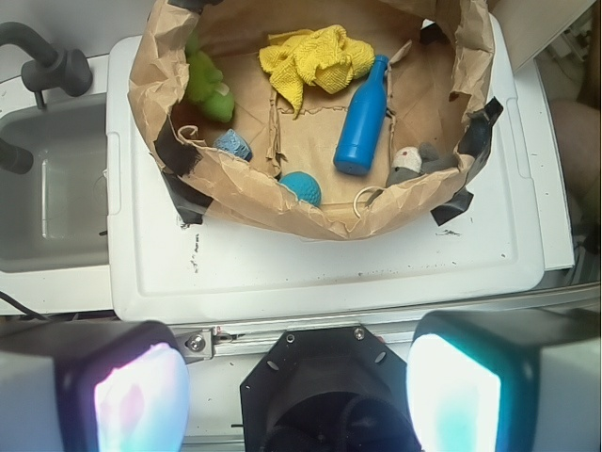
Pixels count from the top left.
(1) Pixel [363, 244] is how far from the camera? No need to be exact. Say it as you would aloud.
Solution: Thirty centimetres
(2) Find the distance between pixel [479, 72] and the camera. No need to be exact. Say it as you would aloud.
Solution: Twenty-one centimetres
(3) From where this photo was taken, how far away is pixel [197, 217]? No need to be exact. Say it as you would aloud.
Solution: Thirty centimetres
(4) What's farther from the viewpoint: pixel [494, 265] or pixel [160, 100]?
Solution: Pixel [494, 265]
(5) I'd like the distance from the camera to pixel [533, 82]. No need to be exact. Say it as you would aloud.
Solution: Thirty-one centimetres
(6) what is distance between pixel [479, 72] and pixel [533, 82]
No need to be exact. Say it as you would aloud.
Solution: Seventeen centimetres
